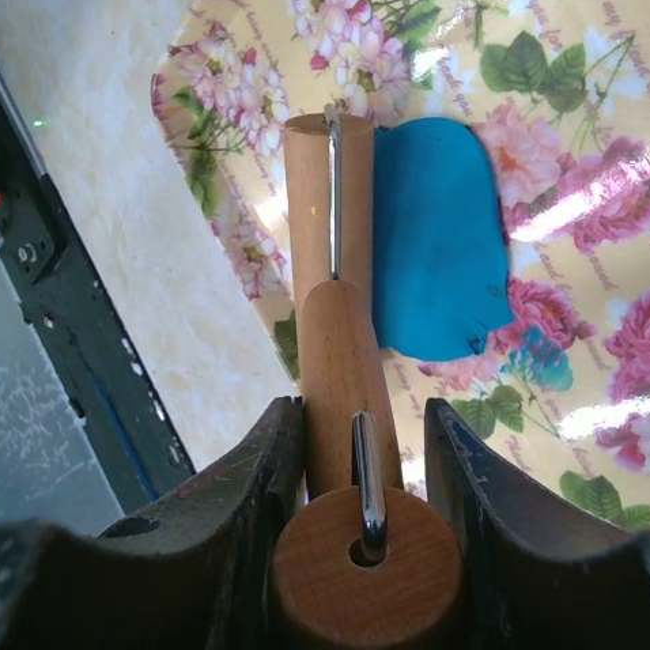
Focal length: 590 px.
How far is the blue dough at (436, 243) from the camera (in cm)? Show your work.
True size ≈ 8.9 cm
Opposite edges: (427, 119), (446, 359)
Size in pixels = √((446 - 427)² + (359 - 119)²) = 241 px
Distance = focal length × true size / size in pixels = 590 × 8.9 / 241 = 21.8 cm
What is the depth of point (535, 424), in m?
0.219
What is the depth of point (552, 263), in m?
0.197
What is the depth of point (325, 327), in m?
0.172
